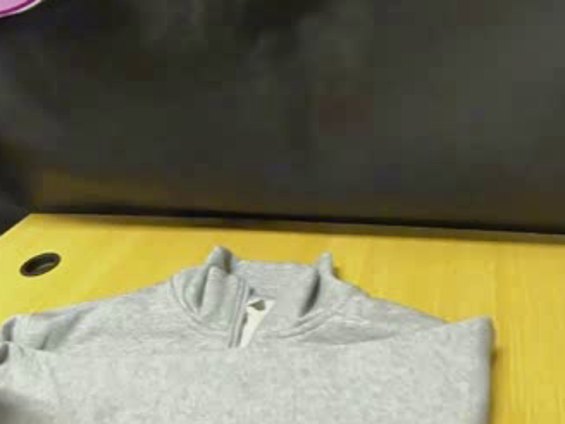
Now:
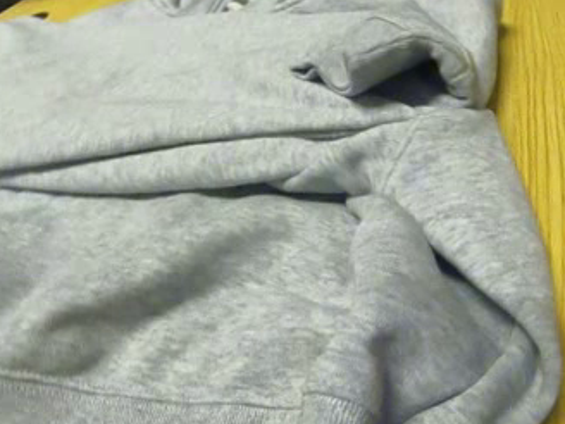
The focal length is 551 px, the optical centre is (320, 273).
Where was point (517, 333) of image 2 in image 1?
out of view
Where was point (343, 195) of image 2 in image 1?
out of view
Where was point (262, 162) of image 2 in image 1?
out of view
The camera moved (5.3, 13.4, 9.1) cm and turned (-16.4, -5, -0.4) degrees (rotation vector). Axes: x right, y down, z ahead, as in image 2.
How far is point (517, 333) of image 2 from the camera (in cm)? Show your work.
In image 1: out of view, so can't triangulate
Depth by eye ≈ 16.1 cm
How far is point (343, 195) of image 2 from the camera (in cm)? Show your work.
In image 1: out of view, so can't triangulate
Depth by eye ≈ 21.3 cm
